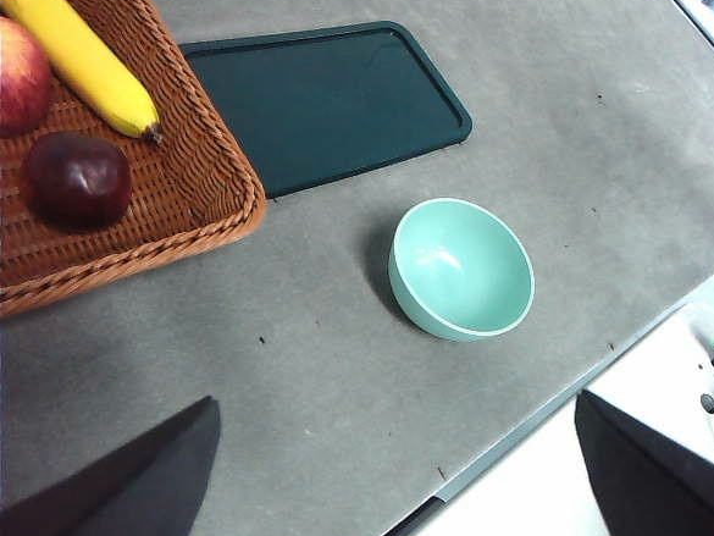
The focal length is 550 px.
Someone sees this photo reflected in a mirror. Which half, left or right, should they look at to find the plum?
Right
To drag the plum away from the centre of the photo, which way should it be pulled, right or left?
Left
